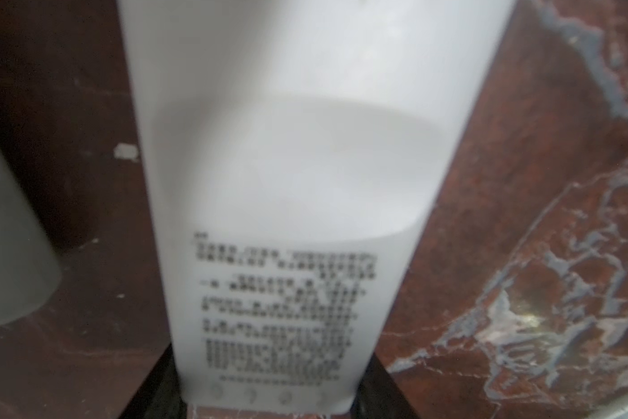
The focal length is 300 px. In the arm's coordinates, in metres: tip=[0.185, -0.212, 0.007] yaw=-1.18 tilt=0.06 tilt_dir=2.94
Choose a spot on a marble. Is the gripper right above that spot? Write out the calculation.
Marble: at (549, 309)
Where the gripper would land: (267, 358)
Offset right in the image ~ 0.080 m
Offset up in the image ~ 0.019 m
Image right, in the arm's axes = (cos(yaw), sin(yaw)) = (cos(-1.18), sin(-1.18)) = (0.381, -0.925)
Image up, in the arm's axes = (-sin(yaw), cos(yaw)) = (0.925, 0.381)
Move = offset right * image right + offset up * image up = 0.080 * (0.381, -0.925) + 0.019 * (0.925, 0.381) = (0.048, -0.067) m
Goal = tip + move = (0.185, -0.212) + (0.048, -0.067) = (0.233, -0.279) m
Length of the move = sqrt(0.048**2 + (-0.067)**2) = 0.082 m
Lined up (within 0.02 m)? 0.082 >= 0.02, so no
